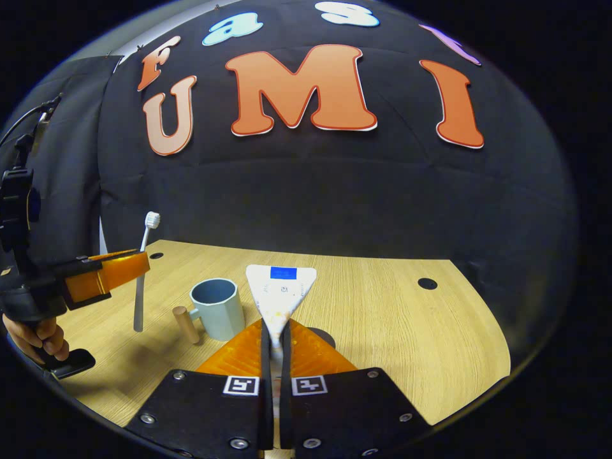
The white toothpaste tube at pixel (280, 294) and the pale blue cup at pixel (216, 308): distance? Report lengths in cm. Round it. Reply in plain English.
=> Best guess: 15 cm.
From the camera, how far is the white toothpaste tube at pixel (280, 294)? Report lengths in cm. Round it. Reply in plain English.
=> Approximately 13 cm.
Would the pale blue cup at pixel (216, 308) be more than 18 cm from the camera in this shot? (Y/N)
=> Y
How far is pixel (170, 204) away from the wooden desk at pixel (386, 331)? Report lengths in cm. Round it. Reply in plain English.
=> Around 74 cm, point to point.
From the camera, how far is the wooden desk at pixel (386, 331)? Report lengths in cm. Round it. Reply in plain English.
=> Its depth is about 29 cm.
